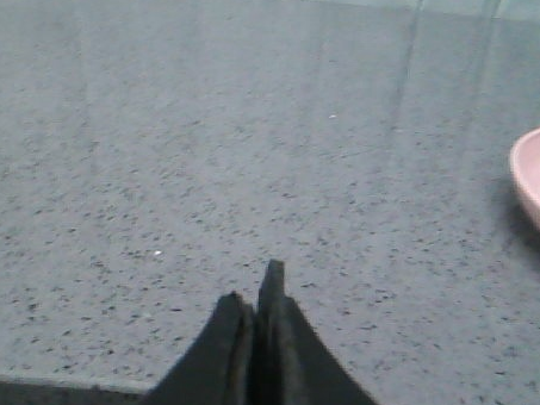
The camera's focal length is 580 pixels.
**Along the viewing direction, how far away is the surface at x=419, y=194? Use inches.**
12.0

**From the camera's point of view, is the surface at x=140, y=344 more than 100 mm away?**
yep

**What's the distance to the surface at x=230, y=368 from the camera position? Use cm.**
8.9

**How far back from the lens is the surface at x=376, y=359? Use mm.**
197

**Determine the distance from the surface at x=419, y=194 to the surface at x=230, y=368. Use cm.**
23.2

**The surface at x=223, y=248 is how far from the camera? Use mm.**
245

